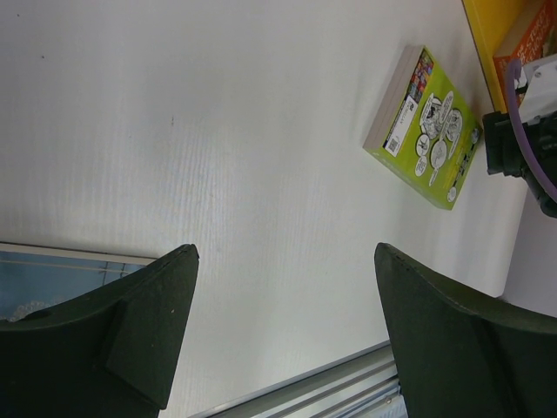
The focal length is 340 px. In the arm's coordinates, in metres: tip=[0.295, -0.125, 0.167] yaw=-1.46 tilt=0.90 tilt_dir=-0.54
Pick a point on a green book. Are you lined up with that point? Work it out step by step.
Green book: at (424, 135)
Where the gripper would land if lowered vertically: (171, 204)
Error right in the picture ≈ 0.300 m
Error up in the picture ≈ 0.054 m
Picture right, in the arm's axes = (cos(yaw), sin(yaw)) = (cos(-1.46), sin(-1.46)) = (0.111, -0.994)
Picture up, in the arm's axes = (-sin(yaw), cos(yaw)) = (0.994, 0.111)
Move = error right * picture right + error up * picture up = 0.300 * (0.111, -0.994) + 0.054 * (0.994, 0.111) = (0.087, -0.292) m
Target = tip + move = (0.295, -0.125) + (0.087, -0.292) = (0.382, -0.417) m
Distance to move = sqrt(0.087^2 + (-0.292)^2) = 0.305 m
Lined up (within 0.02 m)? 0.305 >= 0.02, so no
